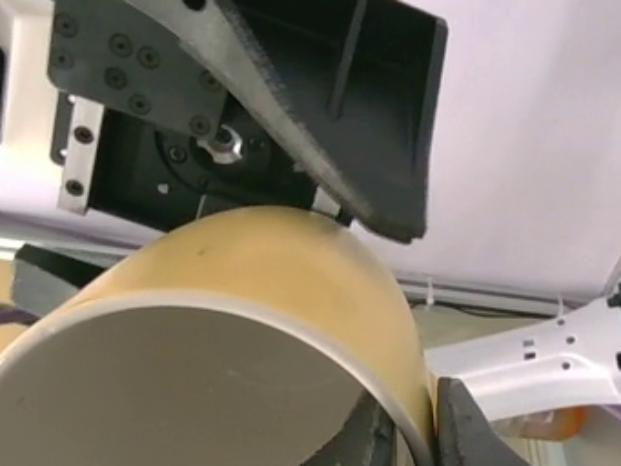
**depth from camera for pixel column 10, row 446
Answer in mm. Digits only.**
134

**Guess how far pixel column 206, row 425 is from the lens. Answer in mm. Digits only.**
176

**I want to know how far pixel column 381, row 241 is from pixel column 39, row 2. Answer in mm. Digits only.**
596

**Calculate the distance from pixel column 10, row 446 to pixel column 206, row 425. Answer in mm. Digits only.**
52

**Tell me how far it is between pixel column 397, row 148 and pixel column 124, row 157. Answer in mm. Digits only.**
123

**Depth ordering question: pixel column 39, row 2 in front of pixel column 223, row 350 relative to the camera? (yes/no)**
No.

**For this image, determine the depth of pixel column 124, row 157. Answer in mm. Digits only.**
258

